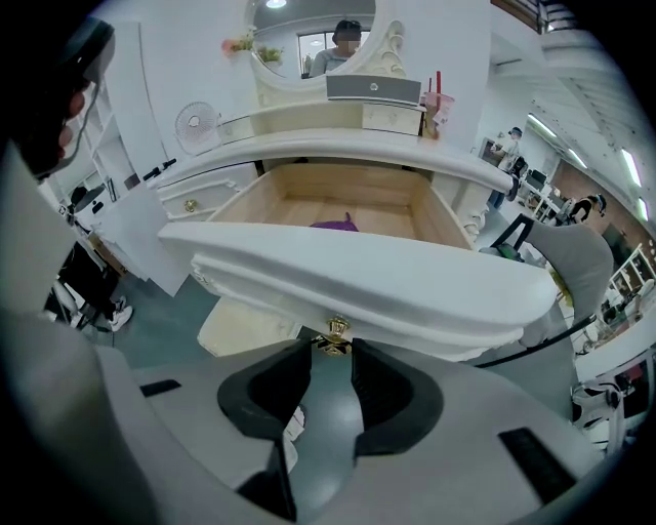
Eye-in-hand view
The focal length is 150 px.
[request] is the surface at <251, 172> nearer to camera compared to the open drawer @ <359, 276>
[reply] no
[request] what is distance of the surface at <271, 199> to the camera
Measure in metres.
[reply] 0.293 metres
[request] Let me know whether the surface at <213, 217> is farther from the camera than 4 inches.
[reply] yes
